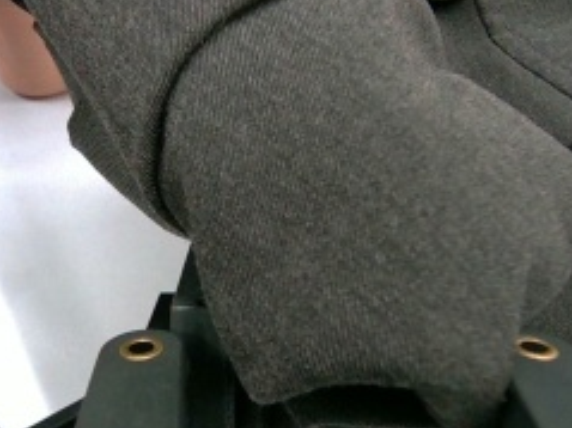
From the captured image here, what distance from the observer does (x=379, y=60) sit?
0.07 metres

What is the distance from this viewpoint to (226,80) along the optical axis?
0.235ft

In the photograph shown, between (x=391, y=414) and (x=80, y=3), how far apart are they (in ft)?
0.30

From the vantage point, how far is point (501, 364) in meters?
0.07

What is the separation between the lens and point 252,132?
0.07m

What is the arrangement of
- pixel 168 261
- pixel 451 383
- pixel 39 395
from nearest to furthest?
pixel 451 383, pixel 39 395, pixel 168 261

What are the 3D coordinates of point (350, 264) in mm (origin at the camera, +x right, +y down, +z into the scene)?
(8, 6, 67)

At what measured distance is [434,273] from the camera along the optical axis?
0.214 feet

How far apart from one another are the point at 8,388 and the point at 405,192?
205 millimetres

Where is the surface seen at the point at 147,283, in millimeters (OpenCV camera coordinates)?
(-67, 33, 245)

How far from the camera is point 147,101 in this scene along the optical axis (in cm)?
7.4

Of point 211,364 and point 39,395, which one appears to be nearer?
point 211,364

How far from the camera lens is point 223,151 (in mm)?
72

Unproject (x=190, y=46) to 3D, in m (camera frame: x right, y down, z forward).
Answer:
(-0.013, -0.023, 0.072)

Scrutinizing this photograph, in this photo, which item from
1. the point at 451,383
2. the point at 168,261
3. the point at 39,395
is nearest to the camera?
the point at 451,383

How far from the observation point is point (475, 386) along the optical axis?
6.4 cm

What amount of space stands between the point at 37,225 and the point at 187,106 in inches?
8.79

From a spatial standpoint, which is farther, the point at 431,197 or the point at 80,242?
the point at 80,242

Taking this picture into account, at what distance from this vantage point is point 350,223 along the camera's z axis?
0.07 m

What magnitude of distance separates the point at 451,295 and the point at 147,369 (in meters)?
0.04
